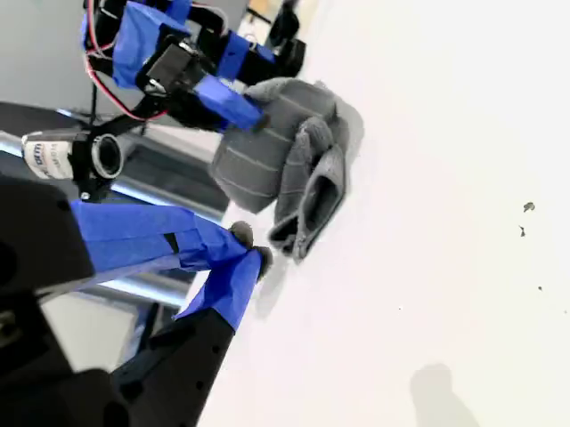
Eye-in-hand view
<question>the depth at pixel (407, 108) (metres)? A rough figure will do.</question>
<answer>0.24</answer>
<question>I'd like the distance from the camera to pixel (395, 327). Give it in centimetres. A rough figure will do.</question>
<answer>18</answer>
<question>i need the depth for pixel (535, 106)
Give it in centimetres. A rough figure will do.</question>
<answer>15</answer>
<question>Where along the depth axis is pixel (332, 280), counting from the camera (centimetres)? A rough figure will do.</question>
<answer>24</answer>
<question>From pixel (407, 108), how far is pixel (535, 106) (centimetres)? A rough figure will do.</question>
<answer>9</answer>
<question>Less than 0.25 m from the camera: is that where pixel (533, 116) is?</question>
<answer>Yep.</answer>
